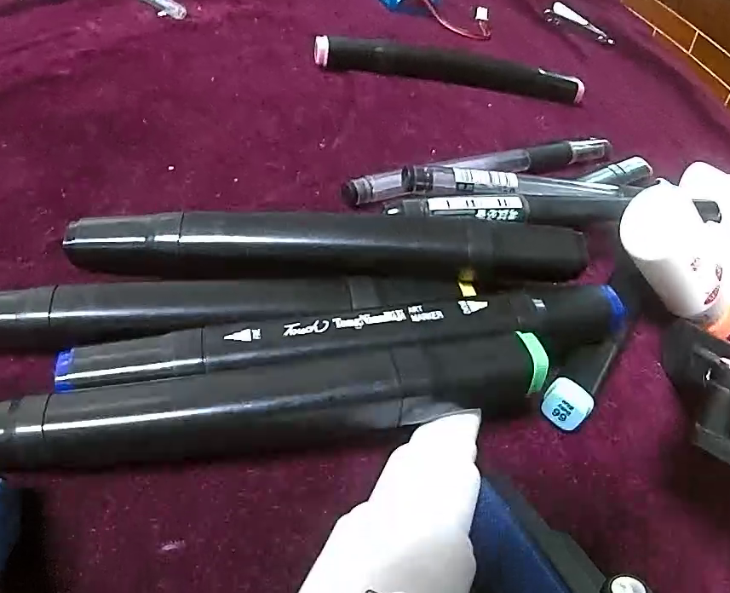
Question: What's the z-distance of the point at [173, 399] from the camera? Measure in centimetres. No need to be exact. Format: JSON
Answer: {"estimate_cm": 10}

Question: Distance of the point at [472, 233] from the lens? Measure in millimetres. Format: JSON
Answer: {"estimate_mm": 134}

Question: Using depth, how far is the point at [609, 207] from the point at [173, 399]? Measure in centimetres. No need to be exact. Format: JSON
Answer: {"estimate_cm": 15}

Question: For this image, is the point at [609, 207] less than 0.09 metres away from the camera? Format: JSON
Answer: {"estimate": false}

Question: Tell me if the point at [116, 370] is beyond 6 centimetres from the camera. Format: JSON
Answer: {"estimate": true}

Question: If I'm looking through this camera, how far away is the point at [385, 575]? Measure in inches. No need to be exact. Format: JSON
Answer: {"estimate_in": 3}

